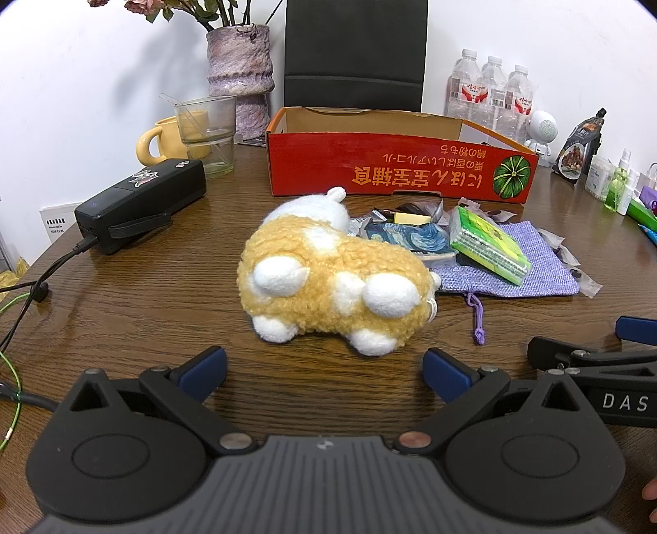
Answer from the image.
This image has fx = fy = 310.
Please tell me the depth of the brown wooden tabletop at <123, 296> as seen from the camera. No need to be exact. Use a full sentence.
The estimated depth of the brown wooden tabletop at <123, 296> from the camera is 19 cm.

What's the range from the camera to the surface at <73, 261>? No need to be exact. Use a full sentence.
Seen from the camera, the surface at <73, 261> lies at a depth of 23 cm.

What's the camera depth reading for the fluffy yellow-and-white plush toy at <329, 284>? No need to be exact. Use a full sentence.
Relative to the camera, the fluffy yellow-and-white plush toy at <329, 284> sits at a depth of 14 cm.

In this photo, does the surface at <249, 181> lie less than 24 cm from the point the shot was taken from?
no

